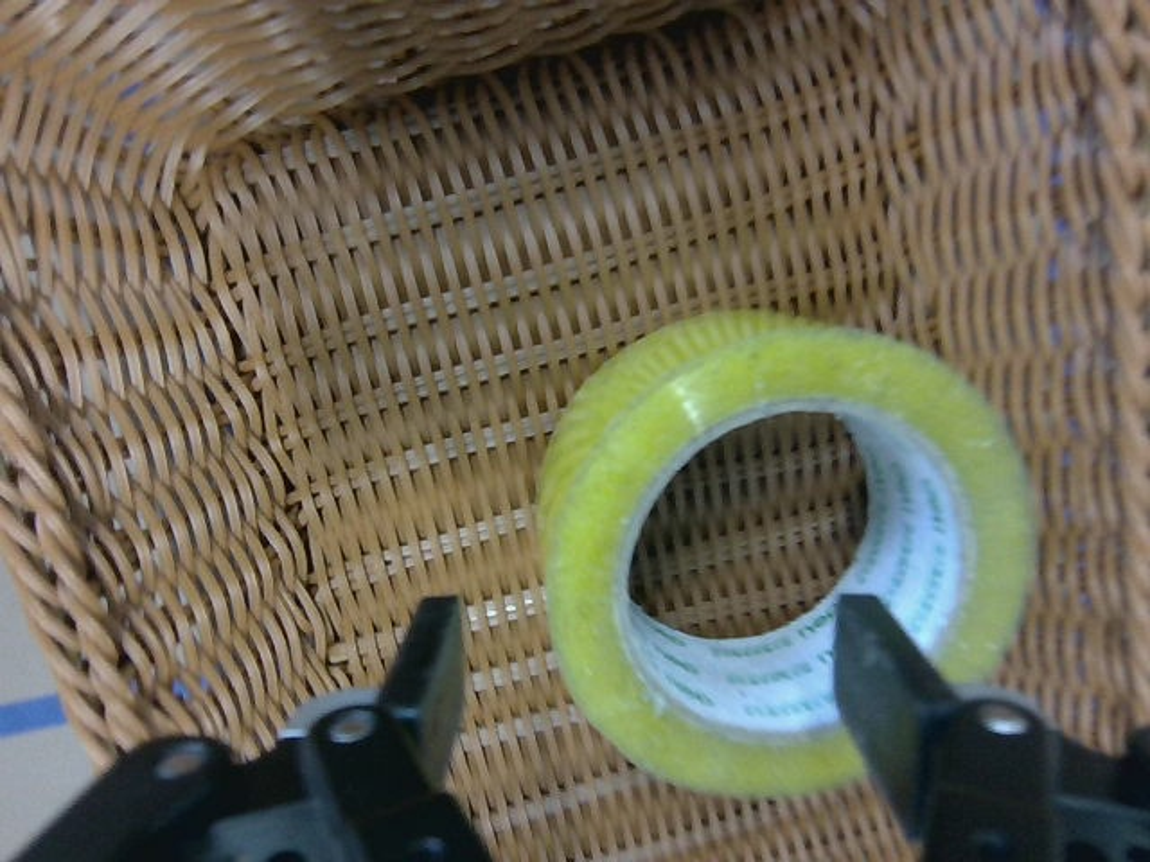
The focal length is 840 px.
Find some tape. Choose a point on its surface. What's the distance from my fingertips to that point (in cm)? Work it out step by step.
Where the fingertips would meet: pixel (650, 632), depth ≈ 15.9 cm
Tape: pixel (732, 713), depth ≈ 20.0 cm
Ahead = object depth − fingertip depth = 20.0 − 15.9 = 4.1 cm
Right of the fingertips ≈ 2.2 cm
Down from the fingertips ≈ 2.9 cm
Straight-line distance = √(ahead² + right² + down²) = √(4.1² + 2.2² + 2.9²) = 5.5 cm
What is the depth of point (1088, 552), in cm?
20.3
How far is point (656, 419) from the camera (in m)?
0.172
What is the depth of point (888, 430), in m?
0.184
